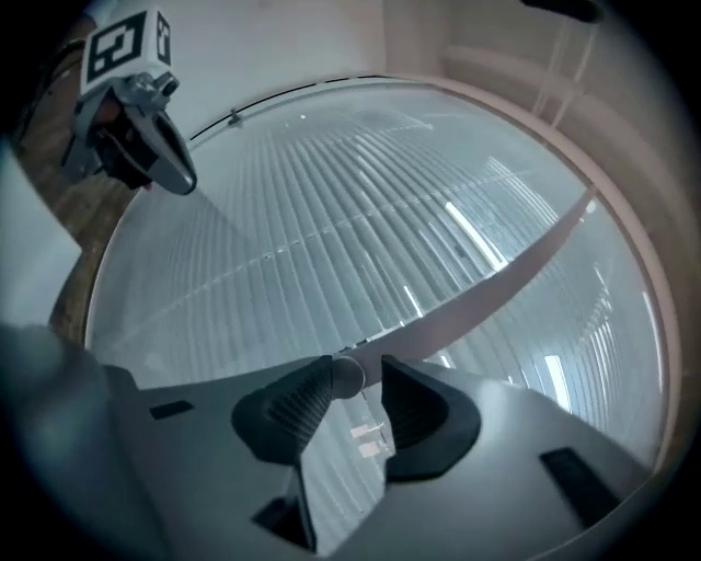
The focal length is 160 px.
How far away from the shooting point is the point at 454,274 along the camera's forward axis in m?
0.176

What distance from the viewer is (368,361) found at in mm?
126

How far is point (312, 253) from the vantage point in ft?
0.690

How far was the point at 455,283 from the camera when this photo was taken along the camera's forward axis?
171 mm

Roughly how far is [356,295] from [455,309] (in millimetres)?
101

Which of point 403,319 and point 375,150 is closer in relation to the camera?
point 403,319

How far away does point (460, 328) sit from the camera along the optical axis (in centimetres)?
12.7

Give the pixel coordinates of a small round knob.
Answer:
(348, 376)

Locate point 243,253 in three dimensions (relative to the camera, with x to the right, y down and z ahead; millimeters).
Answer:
(-163, -37, 225)

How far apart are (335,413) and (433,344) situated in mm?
106

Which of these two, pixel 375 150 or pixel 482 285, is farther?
pixel 375 150

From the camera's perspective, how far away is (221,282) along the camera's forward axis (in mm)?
209

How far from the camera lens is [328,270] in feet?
0.651

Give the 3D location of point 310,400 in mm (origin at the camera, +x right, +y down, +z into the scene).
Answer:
(-23, 69, 79)

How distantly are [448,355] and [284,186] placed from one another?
356mm

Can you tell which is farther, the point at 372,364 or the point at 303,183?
the point at 303,183

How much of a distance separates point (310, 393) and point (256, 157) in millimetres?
528

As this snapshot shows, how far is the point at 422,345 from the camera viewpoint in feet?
0.411
